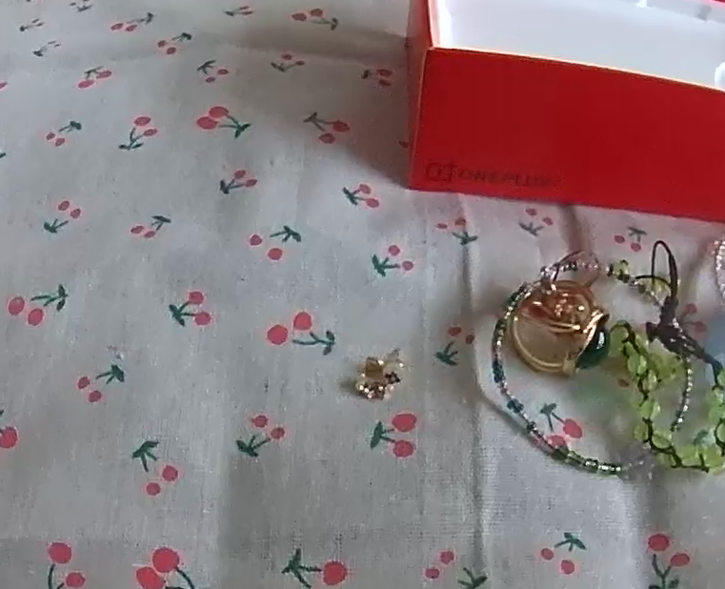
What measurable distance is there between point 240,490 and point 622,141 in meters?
0.154

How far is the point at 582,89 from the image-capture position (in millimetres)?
194

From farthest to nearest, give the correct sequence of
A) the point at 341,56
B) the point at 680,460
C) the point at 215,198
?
1. the point at 341,56
2. the point at 215,198
3. the point at 680,460

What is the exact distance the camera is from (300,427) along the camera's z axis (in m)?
0.181

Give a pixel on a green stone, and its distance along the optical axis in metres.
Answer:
(594,349), 0.192 metres

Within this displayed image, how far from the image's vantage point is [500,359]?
19.4cm

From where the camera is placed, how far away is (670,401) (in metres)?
0.188

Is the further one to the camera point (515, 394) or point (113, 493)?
point (515, 394)

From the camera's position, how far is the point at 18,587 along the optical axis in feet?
0.494

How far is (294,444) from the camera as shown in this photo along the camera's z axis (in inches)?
6.99

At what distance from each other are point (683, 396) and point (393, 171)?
0.117 metres

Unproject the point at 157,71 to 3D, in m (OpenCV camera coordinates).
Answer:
(-0.078, -0.089, 0.256)

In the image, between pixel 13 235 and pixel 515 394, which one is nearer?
pixel 515 394

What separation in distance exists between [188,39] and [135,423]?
0.166 m

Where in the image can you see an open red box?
(641, 134)

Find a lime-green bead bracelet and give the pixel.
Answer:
[677,421]

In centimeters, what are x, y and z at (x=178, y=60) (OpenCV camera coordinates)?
(-7.1, -9.4, 26.0)

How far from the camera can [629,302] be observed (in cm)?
21.0

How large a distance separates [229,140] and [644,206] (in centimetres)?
14.4

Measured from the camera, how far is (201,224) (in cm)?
21.4

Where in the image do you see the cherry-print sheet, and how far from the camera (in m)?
(117, 287), 0.201 m
